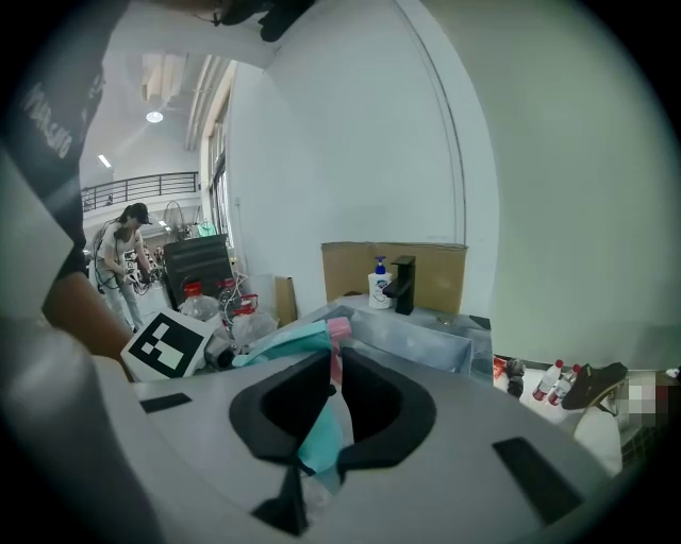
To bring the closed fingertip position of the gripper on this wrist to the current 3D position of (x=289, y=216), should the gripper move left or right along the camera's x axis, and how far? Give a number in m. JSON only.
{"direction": "left", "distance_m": 0.294}

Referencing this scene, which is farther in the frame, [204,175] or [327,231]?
[204,175]

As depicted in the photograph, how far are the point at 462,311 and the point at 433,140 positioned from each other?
55.3 cm

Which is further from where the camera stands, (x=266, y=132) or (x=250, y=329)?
(x=266, y=132)

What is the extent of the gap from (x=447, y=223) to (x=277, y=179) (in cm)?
105.6

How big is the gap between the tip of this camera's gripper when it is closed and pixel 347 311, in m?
0.466

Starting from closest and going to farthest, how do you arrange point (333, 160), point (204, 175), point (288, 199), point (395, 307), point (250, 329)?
point (395, 307) → point (333, 160) → point (250, 329) → point (288, 199) → point (204, 175)

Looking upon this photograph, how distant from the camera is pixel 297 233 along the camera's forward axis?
3.119 feet

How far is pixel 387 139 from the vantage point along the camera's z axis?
468 millimetres

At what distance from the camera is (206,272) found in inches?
41.07

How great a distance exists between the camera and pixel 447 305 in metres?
0.450

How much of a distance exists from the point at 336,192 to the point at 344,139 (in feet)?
0.792

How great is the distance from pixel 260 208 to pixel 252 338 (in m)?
1.031

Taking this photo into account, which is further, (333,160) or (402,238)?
(333,160)

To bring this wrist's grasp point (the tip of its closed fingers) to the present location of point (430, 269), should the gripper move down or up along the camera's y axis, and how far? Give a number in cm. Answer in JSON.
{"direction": "up", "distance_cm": 6.1}

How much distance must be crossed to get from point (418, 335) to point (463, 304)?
189mm

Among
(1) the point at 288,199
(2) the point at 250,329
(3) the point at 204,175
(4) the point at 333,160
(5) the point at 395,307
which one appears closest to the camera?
(5) the point at 395,307

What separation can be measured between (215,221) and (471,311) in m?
5.597

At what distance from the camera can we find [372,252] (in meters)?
0.603

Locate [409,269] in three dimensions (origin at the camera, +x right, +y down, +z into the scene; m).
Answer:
(0.197, -0.007, 0.416)

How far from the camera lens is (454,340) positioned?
332mm

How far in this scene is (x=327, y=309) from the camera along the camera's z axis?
0.552 metres

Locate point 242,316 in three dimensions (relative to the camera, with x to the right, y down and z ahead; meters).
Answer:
(-0.545, 0.254, 0.824)

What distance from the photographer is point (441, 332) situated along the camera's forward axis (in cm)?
35.7

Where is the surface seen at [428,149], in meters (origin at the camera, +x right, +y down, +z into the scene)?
(0.289, -0.390, 0.394)

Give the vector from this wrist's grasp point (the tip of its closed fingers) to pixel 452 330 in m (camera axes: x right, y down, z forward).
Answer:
(0.309, 0.102, 0.245)

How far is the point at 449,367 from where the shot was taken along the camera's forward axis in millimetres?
345
